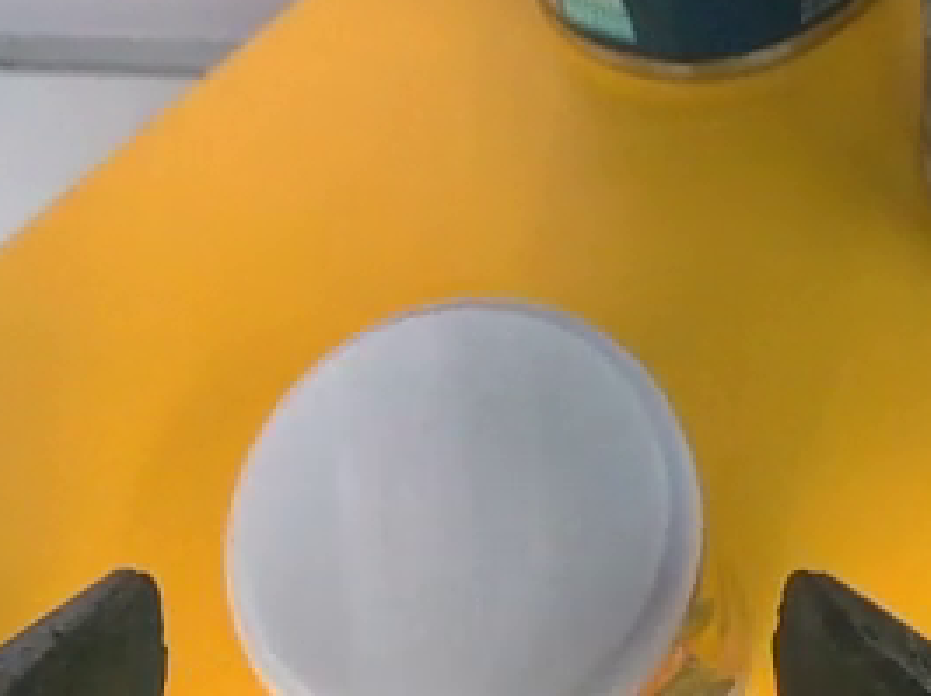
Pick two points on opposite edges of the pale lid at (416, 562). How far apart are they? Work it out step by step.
Real size ≈ 6.6 cm
Endpoints: (246, 648), (681, 431)
Apparent size = sqrt((681 - 246)^2 + (648 - 431)^2) = 486 px
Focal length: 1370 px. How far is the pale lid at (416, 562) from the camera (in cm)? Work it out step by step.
Distance from the camera = focal length * real size / apparent size = 1370 * 6.6 / 486 = 18.6 cm
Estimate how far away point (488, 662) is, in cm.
17.5
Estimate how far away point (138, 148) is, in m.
0.33
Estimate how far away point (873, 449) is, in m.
0.25
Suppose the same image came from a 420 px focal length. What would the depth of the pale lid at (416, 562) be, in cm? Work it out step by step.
Distance from the camera = focal length * real size / apparent size = 420 * 6.6 / 486 = 5.7 cm
